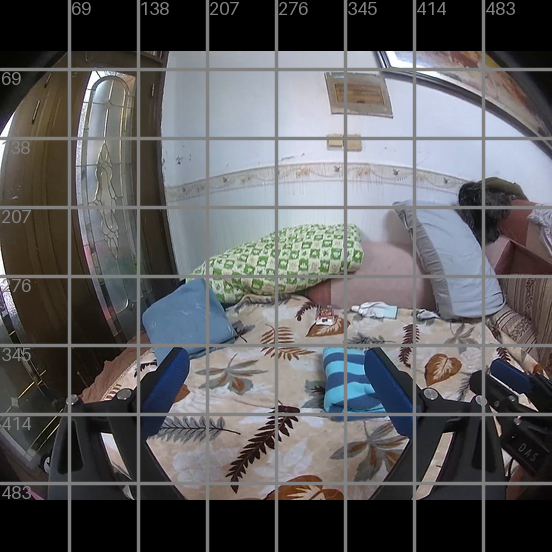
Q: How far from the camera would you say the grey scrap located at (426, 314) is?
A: 0.632 metres
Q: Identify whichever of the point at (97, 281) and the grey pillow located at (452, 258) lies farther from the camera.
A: The point at (97, 281)
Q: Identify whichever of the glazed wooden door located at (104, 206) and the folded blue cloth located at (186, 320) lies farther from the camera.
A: The glazed wooden door
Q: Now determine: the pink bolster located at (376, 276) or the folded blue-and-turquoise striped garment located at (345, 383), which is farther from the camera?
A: The pink bolster
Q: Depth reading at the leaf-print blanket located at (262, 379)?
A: 0.488 metres
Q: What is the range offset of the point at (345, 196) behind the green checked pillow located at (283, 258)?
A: 0.179 metres
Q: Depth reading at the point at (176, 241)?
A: 1.244 metres
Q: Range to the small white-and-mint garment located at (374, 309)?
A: 0.728 metres
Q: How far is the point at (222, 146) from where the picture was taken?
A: 0.982 metres
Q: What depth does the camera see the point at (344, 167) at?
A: 0.880 metres
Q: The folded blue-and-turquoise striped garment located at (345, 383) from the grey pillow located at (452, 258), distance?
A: 0.648 metres
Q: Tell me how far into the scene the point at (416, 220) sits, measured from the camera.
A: 0.710 metres
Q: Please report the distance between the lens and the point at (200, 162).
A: 1.045 metres
